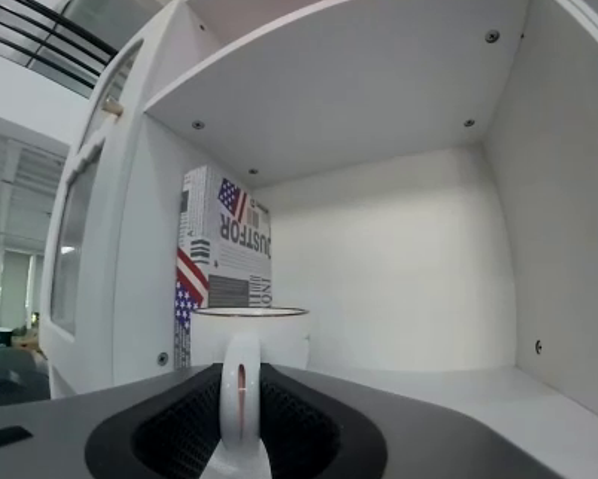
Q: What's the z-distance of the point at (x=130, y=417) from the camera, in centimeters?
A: 4.5
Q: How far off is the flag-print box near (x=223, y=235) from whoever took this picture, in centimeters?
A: 25.8
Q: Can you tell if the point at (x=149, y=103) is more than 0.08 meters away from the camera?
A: Yes.
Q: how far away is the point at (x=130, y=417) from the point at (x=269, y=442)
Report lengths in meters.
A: 0.062
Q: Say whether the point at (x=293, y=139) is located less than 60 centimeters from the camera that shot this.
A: Yes.
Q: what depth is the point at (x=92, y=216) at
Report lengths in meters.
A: 0.167
